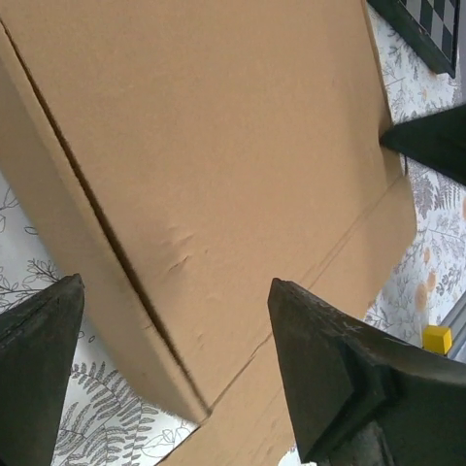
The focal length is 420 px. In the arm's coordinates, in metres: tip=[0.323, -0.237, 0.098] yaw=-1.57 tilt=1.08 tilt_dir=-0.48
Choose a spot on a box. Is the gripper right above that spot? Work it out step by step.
Box: pixel (182, 118)
Spot straight below the gripper: (142, 285)
Offset right in the picture ≈ 0.020 m
Offset up in the picture ≈ 0.070 m
Picture right, in the arm's axes = (cos(yaw), sin(yaw)) = (cos(-1.57), sin(-1.57)) = (0.001, -1.000)
Picture up, in the arm's axes = (-sin(yaw), cos(yaw)) = (1.000, 0.001)
Move = offset right × picture right + offset up × picture up = 0.020 × (0.001, -1.000) + 0.070 × (1.000, 0.001) = (0.070, -0.020) m
New position = tip + move = (0.323, -0.237) + (0.070, -0.020) = (0.393, -0.257) m
Distance to move = √(0.070² + (-0.020)²) = 0.073 m
Lined up (within 0.02 m)? 0.073 ≥ 0.02, so no
